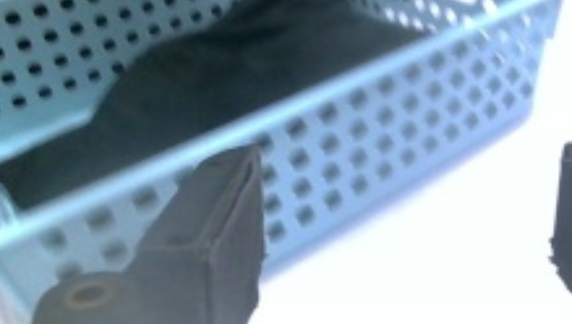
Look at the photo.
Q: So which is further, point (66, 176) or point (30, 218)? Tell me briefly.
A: Comparing how far point (66, 176) and point (30, 218) are from the camera, the farther is point (66, 176).
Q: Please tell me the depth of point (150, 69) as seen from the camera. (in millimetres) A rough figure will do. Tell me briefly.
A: Along the camera's viewing axis, point (150, 69) is 367 mm out.
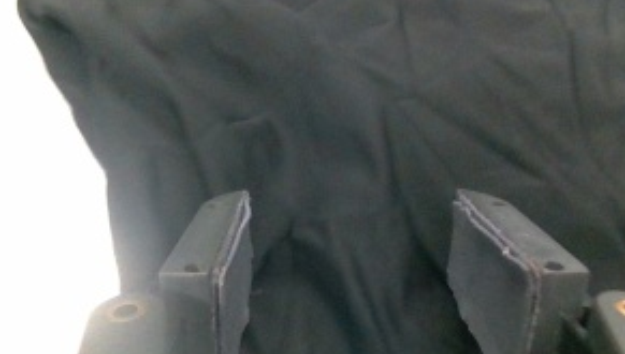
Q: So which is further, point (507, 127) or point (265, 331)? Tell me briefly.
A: Comparing how far point (507, 127) and point (265, 331) are from the camera, the farther is point (507, 127).
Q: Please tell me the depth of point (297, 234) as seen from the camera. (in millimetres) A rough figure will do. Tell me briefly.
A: Along the camera's viewing axis, point (297, 234) is 137 mm out.
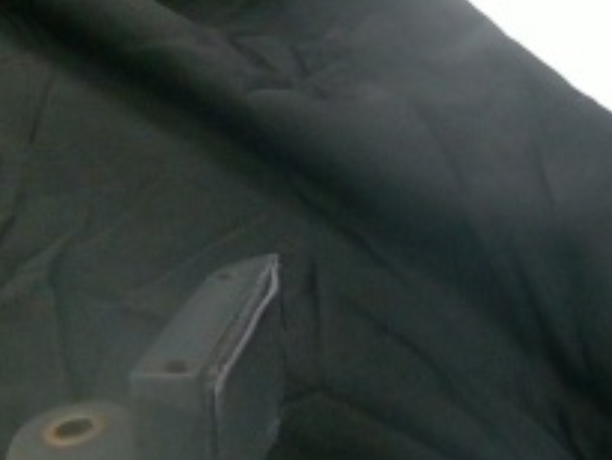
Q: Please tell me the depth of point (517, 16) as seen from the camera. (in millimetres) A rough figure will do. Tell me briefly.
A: Along the camera's viewing axis, point (517, 16) is 190 mm out.
